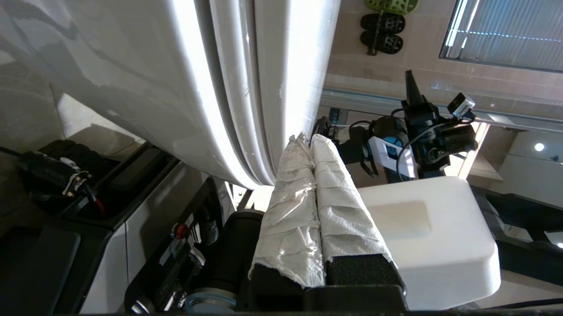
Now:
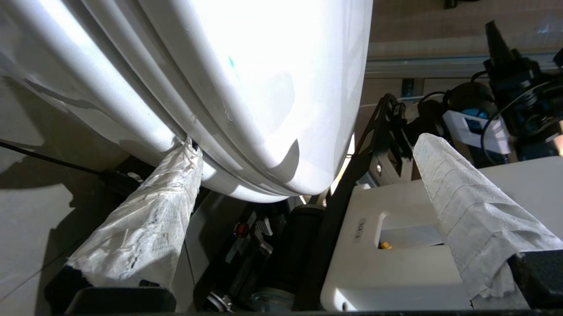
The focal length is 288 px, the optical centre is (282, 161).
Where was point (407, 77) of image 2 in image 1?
[335, 106]
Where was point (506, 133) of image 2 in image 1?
[413, 160]
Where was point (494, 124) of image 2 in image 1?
[406, 152]
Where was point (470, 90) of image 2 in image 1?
[390, 122]
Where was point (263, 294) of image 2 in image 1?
[200, 295]
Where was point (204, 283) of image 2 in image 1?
[135, 286]
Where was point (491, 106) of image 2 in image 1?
[405, 137]
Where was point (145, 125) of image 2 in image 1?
[198, 86]
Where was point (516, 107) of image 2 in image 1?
[422, 140]
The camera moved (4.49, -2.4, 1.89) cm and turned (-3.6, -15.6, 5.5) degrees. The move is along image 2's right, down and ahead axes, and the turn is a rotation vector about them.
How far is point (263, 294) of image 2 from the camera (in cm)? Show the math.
Same point in image 1: (200, 295)
Lens distortion: small
With the camera's turn undone = (200, 295) rotated by (3.6, 15.6, -5.5) degrees = (293, 273)
Parallax in x = 293 - 263 = 30 px
Pixels from centre = 293 - 282 = 11 px
Depth = (focal length · move right - pixels from centre · move ahead) / parallax = (288 · 4.49 - 11 · 1.89) / 30 = (1293.12 - 20.79) / 30 = 1272.33 / 30 = 42.4 cm
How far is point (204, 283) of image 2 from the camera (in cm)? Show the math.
Same point in image 1: (135, 286)
Lens distortion: small
With the camera's turn undone = (135, 286) rotated by (3.6, 15.6, -5.5) degrees = (236, 264)
Parallax in x = 236 - 204 = 32 px
Pixels from centre = 236 - 282 = -46 px
Depth = (focal length · move right - pixels from centre · move ahead) / parallax = (288 · 4.49 - (-46) · 1.89) / 32 = (1293.12 - (-86.94)) / 32 = 1380.06 / 32 = 43.1 cm
